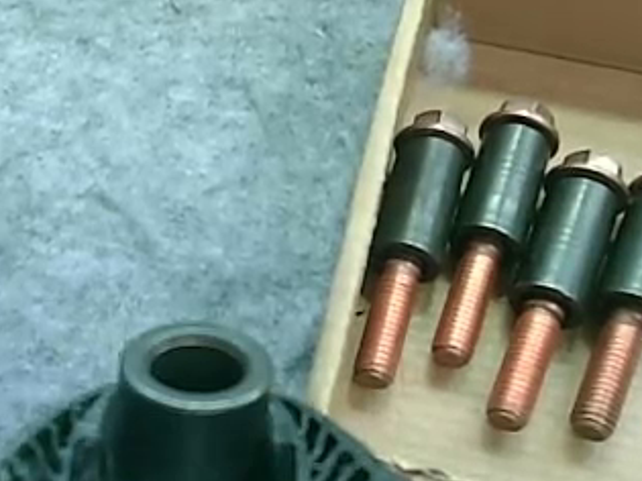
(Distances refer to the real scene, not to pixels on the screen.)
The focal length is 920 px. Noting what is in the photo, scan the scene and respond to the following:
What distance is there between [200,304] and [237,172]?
0.137ft

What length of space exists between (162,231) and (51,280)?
0.100 ft

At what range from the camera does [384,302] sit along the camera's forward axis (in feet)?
0.71

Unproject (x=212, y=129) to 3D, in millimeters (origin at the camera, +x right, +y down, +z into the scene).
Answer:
(-30, -31, 254)

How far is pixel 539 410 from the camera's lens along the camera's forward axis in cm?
21.6

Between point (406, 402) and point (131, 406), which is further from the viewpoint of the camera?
point (406, 402)

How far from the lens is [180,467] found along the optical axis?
0.363ft

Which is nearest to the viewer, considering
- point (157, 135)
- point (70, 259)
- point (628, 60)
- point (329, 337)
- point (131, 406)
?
point (131, 406)

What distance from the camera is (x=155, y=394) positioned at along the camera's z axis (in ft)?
0.35

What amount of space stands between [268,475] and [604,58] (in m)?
0.20

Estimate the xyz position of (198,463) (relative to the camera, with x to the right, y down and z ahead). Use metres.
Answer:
(-0.015, 0.027, 0.111)

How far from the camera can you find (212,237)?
0.23 m

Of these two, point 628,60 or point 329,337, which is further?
point 628,60

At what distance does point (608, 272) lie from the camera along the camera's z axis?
22.3 centimetres

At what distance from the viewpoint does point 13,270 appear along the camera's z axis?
0.22m

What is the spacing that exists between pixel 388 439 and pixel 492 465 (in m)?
0.02

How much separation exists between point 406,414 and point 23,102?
0.447 feet

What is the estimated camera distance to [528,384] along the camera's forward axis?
20.9 centimetres

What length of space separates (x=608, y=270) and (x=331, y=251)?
66mm

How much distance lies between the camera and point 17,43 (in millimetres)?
265

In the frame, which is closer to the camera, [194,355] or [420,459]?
[194,355]

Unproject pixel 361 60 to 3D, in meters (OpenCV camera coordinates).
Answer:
(0.012, -0.053, 0.273)

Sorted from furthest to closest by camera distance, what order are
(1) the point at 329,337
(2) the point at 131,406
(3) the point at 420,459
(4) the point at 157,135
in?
(4) the point at 157,135
(3) the point at 420,459
(1) the point at 329,337
(2) the point at 131,406
